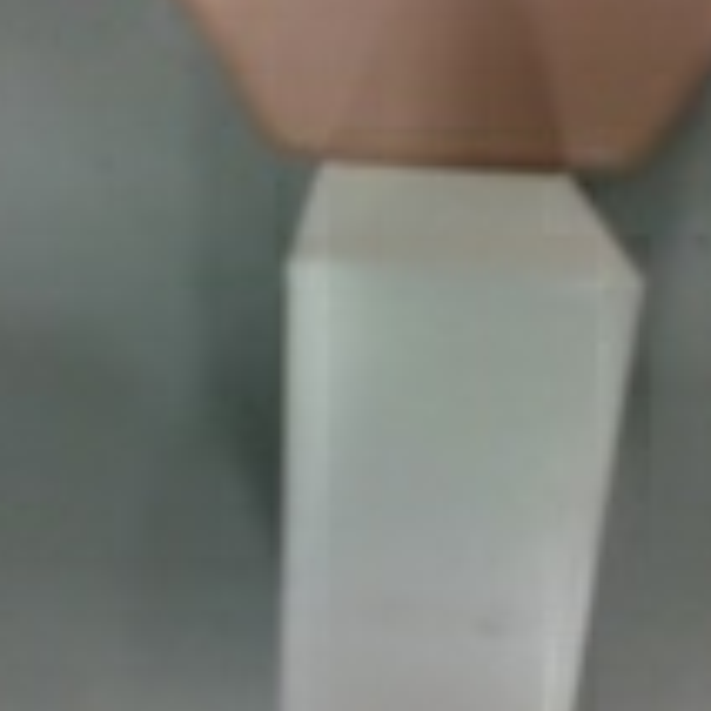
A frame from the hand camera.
Tell me how far into the scene the pinkish-brown pan at (459, 57) sits, measured from the camera. Use millimetres.
74 mm
Is the pale handle at (459, 472) further away from the camera than the surface at (653, 526)?
No
Need depth of the surface at (452, 566) from the camera. Use millimetres.
62 mm
What is the depth value of the surface at (117, 519), in millimetres?
109 mm
Who is nearer to the camera, the surface at (157, 3) or the surface at (298, 459)?
The surface at (298, 459)
In this picture, how far from the camera is the surface at (224, 378), in millimetres?
103 mm
How far off is the surface at (130, 553) from whoever took this picture, in millimetres?
110 mm
In the actual world, the pale handle at (459, 472) is how far from the pinkish-brown pan at (459, 57), in millimetres?
32 mm
